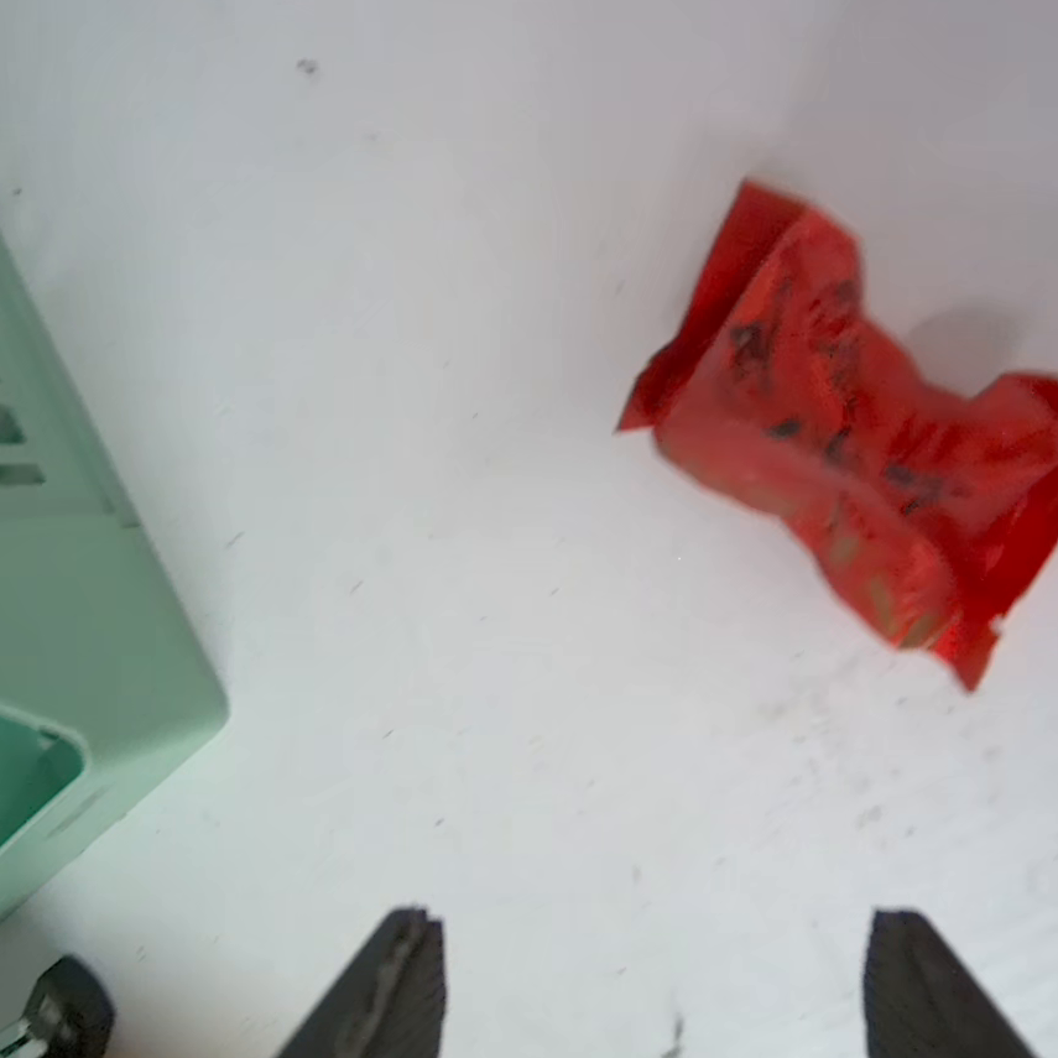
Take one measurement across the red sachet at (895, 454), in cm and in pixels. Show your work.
Actual size ≈ 7.1 cm
Edges: (686, 314), (1047, 555)
Apparent size = √((1047 − 686)² + (555 − 314)²) = 434 px
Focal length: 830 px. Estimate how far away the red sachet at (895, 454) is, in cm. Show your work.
Distance from the camera = focal length × actual size / apparent size = 830 × 7.1 / 434 = 13.6 cm
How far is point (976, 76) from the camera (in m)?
0.162
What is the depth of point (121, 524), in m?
0.248
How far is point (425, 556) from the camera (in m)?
0.216
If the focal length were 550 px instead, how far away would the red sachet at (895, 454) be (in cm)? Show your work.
Distance from the camera = focal length × actual size / apparent size = 550 × 7.1 / 434 = 9.0 cm
